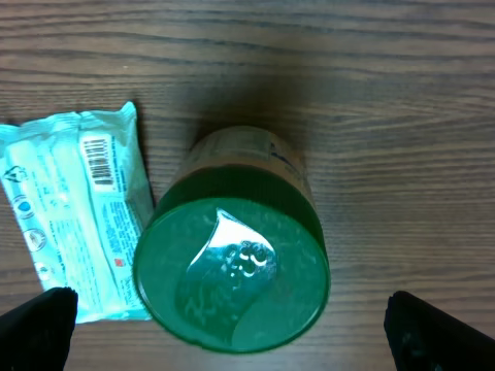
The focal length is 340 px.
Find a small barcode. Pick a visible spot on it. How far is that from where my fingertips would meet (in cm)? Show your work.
Where the fingertips would meet: pixel (231, 306), depth ≈ 9.5 cm
Small barcode: pixel (96, 148), depth ≈ 16.9 cm
Forward = object depth - fingertip depth = 16.9 - 9.5 = 7.4 cm
Right of the fingertips ≈ -6.8 cm
Down from the fingertips ≈ -5.3 cm
Distance = √(forward² + right² + down²) = √(7.4² + (-6.8)² + (-5.3)²) = 11.4 cm
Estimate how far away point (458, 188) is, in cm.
17.5
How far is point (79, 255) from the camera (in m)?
0.189
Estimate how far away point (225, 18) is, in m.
0.153
